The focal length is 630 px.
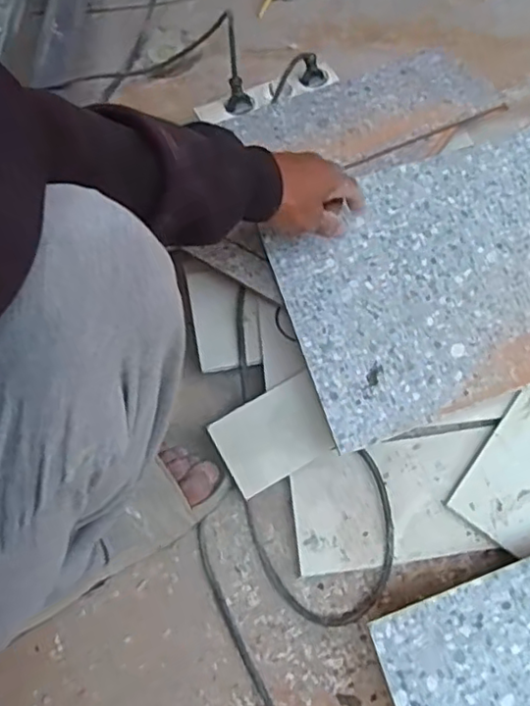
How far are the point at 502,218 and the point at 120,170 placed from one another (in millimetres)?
397

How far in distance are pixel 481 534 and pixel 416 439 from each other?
0.104 m

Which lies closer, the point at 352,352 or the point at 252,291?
the point at 352,352

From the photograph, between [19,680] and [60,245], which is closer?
[60,245]

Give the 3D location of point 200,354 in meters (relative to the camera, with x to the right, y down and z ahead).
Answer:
(-0.063, 0.001, 0.649)

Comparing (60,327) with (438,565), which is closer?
(60,327)

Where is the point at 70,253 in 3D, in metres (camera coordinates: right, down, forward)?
(-0.081, -0.043, 0.276)

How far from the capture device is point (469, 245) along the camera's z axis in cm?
59.4

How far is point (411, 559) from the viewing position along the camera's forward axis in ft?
1.831

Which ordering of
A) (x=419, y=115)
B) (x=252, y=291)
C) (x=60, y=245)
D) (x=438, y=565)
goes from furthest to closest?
(x=419, y=115) > (x=252, y=291) > (x=438, y=565) > (x=60, y=245)

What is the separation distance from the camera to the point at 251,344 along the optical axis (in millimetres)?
637

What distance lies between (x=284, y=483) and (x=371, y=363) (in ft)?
0.474

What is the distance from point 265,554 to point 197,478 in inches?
3.74

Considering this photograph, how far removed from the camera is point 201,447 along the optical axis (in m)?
0.624

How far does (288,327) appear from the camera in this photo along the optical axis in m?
0.629

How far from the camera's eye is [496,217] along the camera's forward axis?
0.601 metres

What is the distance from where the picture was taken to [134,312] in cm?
29.3

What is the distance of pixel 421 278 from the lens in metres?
0.585

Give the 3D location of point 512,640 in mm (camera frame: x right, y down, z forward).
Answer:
(193, 223, 476)

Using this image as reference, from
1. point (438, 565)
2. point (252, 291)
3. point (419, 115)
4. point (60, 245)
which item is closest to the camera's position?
point (60, 245)

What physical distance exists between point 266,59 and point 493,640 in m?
0.772

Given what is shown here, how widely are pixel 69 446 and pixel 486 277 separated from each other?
0.427 m

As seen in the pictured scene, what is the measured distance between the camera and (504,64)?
82.3 centimetres
